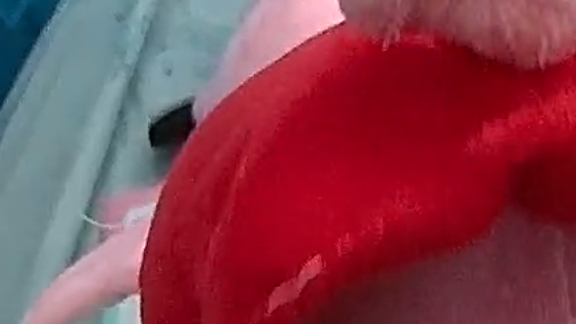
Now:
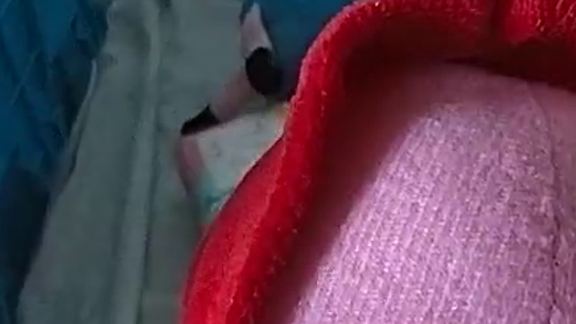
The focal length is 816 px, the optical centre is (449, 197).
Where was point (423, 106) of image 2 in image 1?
moved
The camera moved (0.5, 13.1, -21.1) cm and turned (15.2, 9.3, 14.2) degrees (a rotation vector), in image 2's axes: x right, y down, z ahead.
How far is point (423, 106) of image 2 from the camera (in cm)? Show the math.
In image 1: it moved, so can't triangulate
Depth by eye ≈ 9.6 cm
